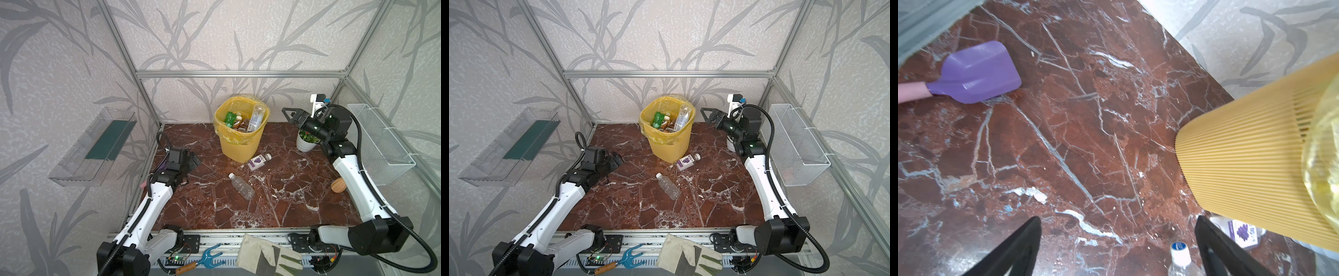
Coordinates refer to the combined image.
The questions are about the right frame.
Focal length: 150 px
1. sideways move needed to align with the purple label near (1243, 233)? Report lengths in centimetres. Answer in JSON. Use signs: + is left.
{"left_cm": -27.8}
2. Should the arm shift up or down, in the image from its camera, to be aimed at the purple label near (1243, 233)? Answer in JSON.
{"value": "down"}
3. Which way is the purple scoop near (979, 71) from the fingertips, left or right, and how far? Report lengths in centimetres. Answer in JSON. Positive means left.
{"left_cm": 18.8}
